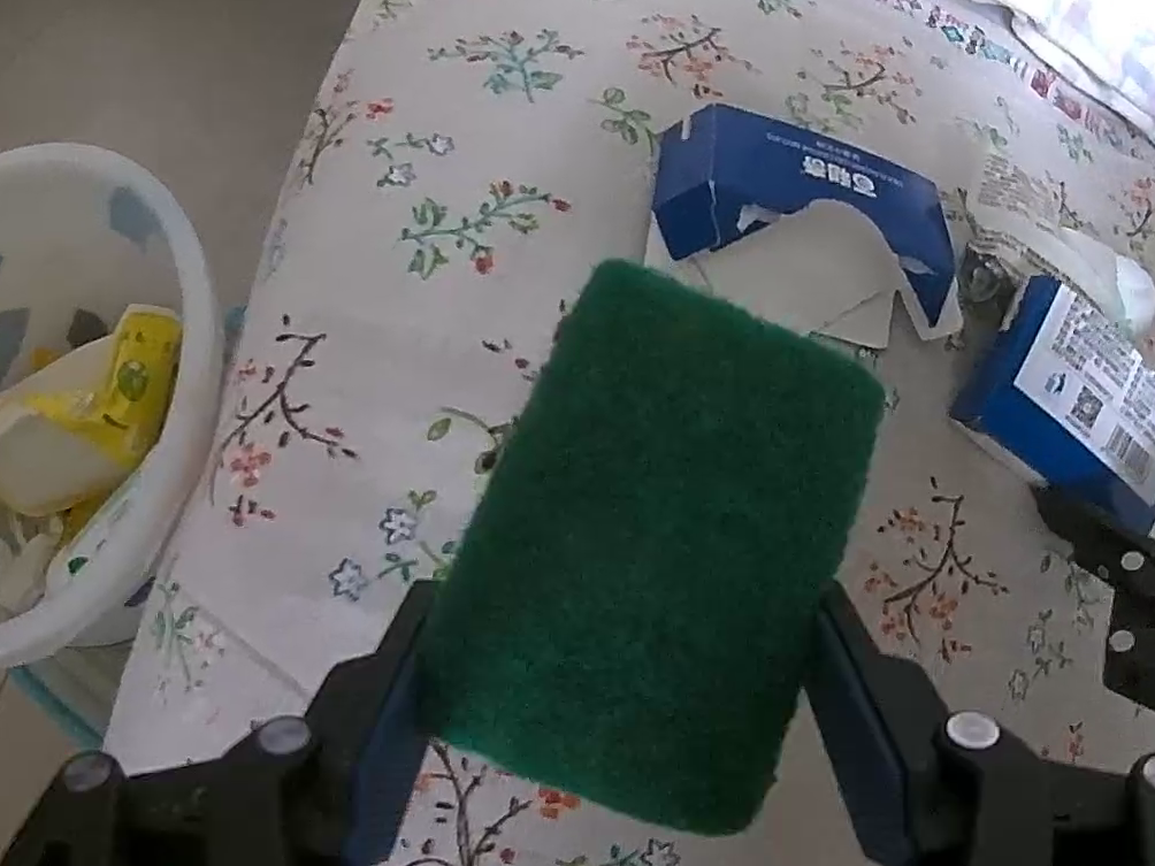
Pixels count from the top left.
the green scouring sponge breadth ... 5.4 cm.
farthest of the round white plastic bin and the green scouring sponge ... The round white plastic bin.
